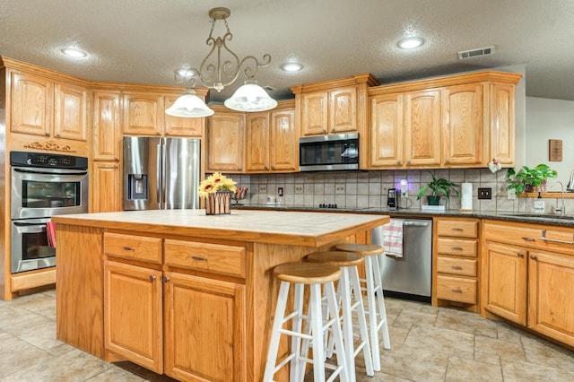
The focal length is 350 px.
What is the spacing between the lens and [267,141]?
14.7 ft

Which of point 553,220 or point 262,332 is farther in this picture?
point 553,220

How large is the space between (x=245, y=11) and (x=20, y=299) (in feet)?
11.1

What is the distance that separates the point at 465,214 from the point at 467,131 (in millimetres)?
887

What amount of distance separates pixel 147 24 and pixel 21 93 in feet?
5.64

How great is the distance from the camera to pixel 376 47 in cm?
304

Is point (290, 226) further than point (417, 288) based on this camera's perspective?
No

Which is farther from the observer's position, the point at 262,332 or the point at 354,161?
the point at 354,161

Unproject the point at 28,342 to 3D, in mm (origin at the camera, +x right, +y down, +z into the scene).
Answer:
(-1765, 1037, 2361)

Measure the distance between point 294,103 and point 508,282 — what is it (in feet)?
9.48

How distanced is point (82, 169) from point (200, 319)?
3.05 meters

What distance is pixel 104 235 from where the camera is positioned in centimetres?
204

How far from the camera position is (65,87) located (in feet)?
12.3

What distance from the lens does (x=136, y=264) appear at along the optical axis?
1896 mm

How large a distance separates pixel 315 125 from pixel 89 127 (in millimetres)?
2607

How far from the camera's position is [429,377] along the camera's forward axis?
6.34 ft

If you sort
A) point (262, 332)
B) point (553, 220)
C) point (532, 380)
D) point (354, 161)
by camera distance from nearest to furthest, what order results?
point (262, 332)
point (532, 380)
point (553, 220)
point (354, 161)

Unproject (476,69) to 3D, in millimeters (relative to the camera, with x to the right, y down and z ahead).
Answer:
(1942, -1244, 3543)

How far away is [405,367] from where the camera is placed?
2047 mm

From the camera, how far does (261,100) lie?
2.34 m

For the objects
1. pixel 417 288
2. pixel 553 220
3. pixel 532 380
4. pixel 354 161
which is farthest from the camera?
pixel 354 161

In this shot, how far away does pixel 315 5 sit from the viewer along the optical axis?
2367 mm

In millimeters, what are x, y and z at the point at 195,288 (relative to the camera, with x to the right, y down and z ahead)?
(-441, 466, 1659)
